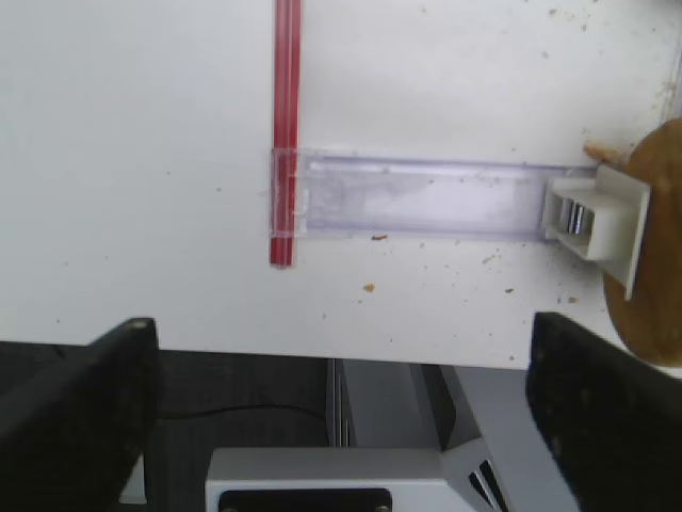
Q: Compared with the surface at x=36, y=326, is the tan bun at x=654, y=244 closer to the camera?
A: yes
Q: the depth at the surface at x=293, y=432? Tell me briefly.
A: I'd say 43.8 in.
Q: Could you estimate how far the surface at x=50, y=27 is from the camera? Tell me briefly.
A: It's about 8.3 in away.
